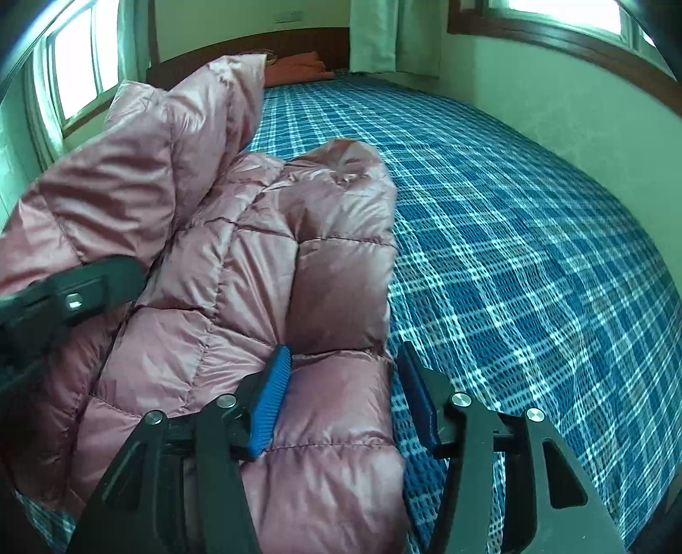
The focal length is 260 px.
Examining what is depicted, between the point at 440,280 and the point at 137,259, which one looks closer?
the point at 137,259

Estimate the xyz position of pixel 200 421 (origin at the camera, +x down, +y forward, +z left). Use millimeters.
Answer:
(40, 61, 43)

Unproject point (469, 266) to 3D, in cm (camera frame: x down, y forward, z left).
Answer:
(-1.6, 18.4, -9.4)

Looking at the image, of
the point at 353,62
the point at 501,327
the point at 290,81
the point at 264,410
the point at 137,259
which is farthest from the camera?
the point at 290,81

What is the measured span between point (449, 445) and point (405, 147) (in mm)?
361

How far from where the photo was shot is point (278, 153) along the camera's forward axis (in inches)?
12.47

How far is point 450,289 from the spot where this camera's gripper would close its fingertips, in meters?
0.090

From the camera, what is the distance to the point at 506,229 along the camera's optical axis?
0.694 ft

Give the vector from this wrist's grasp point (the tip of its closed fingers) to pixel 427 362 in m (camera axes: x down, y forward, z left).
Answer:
(0.007, 0.014, -0.047)

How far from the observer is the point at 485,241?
0.660 ft

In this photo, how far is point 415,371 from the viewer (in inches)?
3.65

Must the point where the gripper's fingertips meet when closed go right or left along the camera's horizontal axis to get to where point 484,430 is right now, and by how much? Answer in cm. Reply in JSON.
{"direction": "right", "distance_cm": 3.9}

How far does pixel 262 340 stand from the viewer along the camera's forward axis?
0.405ft

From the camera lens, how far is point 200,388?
0.102 m

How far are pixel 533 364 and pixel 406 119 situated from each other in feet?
1.573

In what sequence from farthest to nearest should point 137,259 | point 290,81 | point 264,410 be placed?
point 290,81, point 137,259, point 264,410

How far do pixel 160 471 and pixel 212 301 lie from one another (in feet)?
0.302

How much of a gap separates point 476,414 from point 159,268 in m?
0.172

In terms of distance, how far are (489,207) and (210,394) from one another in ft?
0.926

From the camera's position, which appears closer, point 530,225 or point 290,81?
point 530,225

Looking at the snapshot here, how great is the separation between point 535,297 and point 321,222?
168 millimetres

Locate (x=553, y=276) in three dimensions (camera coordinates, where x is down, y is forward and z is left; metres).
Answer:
(-0.009, 0.174, -0.181)

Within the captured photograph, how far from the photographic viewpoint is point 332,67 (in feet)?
3.809

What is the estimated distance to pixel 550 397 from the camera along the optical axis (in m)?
0.115

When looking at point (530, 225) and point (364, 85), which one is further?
point (364, 85)

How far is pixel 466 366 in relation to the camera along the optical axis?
0.138 m

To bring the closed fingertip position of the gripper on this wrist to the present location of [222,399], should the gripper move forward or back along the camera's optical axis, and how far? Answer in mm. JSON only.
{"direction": "back", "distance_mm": 57}
